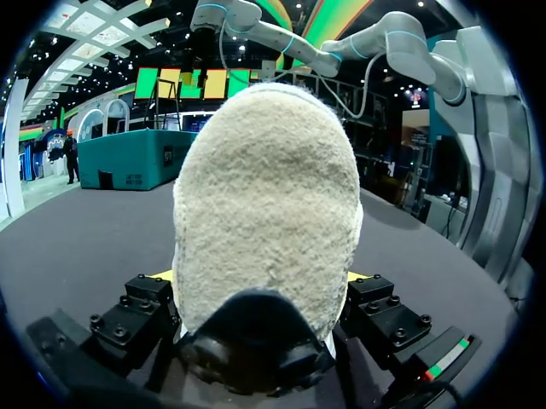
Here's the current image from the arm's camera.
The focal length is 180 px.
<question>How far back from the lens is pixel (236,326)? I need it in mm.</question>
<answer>About 44 mm.</answer>
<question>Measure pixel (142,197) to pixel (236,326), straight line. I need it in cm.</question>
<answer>About 36.1 cm.</answer>
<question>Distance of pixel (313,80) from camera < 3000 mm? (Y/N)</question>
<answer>Y.</answer>
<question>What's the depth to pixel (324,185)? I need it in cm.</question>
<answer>About 5.3 cm.</answer>
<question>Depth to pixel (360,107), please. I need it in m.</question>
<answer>About 2.030 m.</answer>
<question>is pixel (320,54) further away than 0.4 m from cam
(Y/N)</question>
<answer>Y.</answer>
